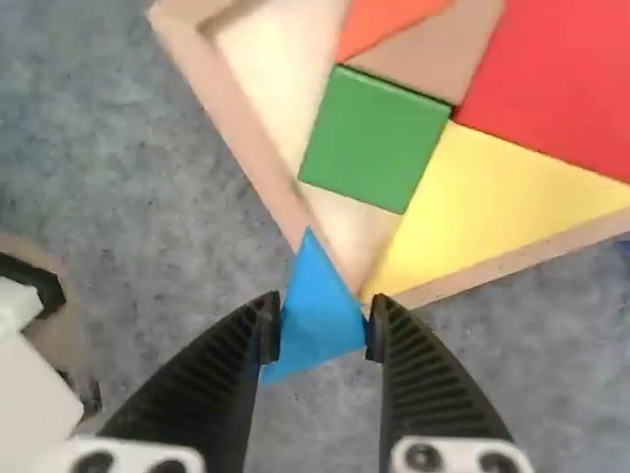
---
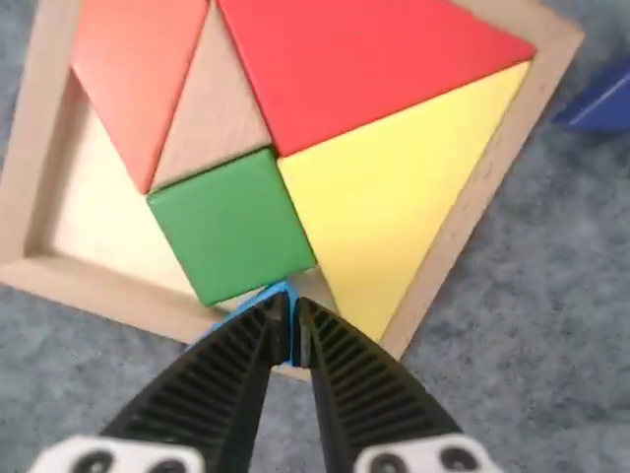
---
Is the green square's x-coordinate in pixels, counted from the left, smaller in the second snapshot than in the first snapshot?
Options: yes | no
yes

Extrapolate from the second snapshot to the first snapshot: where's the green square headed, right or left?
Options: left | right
right

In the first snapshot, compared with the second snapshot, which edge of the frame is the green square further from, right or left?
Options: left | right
left

